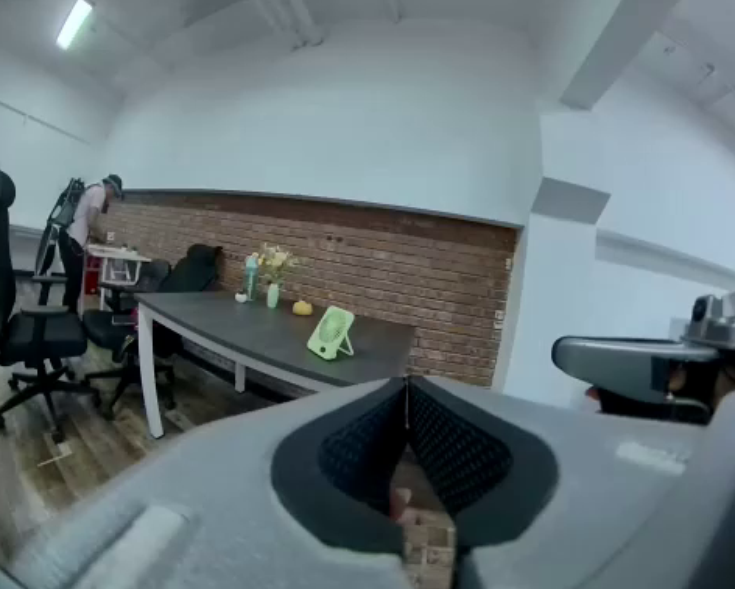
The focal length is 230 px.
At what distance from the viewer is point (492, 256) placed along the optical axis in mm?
1256

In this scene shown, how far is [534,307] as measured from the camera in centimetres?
104.0

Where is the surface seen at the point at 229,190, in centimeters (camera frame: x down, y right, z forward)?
(-73.9, -106.3, 159.0)

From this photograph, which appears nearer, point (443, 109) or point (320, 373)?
point (320, 373)

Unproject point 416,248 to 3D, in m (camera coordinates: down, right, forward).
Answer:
(-0.277, 0.293, 1.375)

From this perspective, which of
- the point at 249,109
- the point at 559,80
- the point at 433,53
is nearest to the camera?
the point at 559,80

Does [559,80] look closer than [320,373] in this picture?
No

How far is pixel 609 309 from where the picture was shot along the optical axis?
1.014 m

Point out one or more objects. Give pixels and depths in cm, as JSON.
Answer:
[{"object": "fan", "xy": [330, 334], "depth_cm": 78.6}]

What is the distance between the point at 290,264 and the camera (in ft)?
4.418

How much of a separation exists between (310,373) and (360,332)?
0.481 meters

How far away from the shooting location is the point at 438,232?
52.50 inches

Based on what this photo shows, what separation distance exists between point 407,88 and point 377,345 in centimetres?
159.0

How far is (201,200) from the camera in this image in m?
1.831

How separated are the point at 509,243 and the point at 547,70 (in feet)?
4.473

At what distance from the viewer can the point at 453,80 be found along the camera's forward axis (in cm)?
109.8

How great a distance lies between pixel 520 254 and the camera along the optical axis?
3.672ft

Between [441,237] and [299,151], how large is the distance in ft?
3.611
